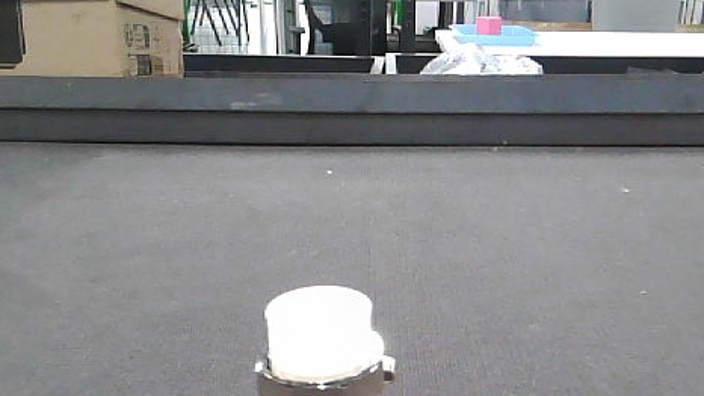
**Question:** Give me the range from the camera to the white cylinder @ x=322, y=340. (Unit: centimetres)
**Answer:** 26.5

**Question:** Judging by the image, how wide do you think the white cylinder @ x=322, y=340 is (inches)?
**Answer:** 1.5

